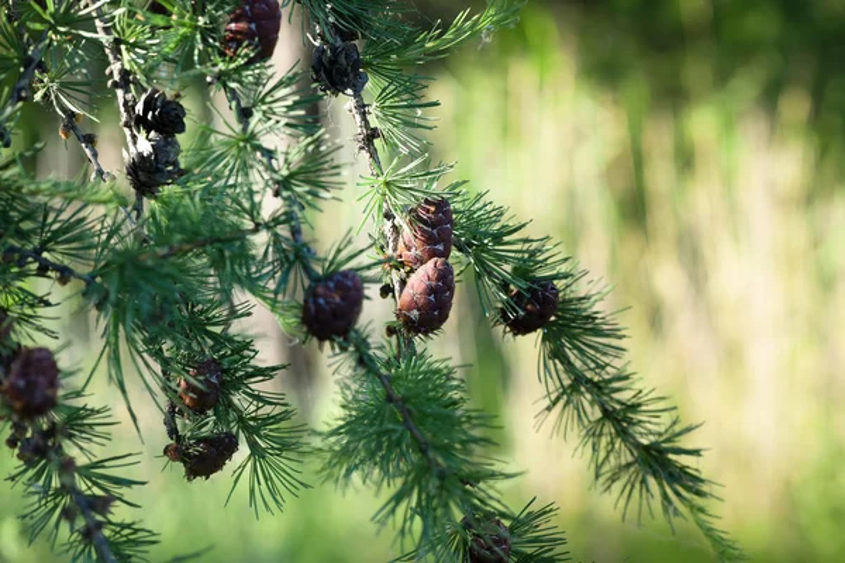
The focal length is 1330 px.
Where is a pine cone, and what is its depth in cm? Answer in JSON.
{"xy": [427, 297], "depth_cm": 47.4}
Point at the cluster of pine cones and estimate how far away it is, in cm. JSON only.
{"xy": [202, 404], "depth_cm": 47.4}
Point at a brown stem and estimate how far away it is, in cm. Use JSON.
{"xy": [269, 166], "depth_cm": 43.1}
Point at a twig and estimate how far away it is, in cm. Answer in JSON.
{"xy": [389, 216], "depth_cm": 50.9}
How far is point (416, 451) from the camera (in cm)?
41.4
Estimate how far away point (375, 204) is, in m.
0.51
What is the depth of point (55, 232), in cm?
45.3
